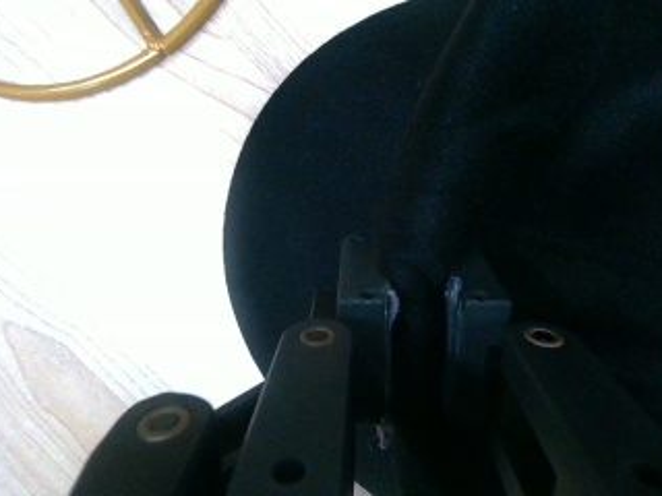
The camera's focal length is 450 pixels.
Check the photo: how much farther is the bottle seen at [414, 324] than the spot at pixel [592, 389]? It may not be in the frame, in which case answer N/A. N/A
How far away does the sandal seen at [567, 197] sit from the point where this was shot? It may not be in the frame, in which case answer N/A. N/A
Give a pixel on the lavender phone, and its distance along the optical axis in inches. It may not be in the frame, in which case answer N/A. N/A
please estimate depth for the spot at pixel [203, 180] 6.5 inches.
